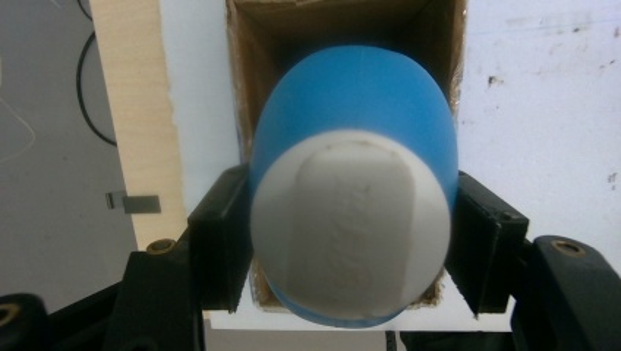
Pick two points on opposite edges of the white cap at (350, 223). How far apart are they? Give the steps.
Physical size: about 4.4 cm
Endpoints: (350, 130), (350, 319)
Size in pixels = 319 - 130 = 189 px
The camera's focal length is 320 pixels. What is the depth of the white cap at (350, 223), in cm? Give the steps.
Distance = focal length * physical size / size in pixels = 320 * 4.4 / 189 = 7.4 cm
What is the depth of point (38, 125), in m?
1.114
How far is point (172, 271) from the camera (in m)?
0.063
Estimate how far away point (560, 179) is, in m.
0.293
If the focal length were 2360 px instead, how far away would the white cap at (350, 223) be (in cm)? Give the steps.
Distance = focal length * physical size / size in pixels = 2360 * 4.4 / 189 = 54.9 cm
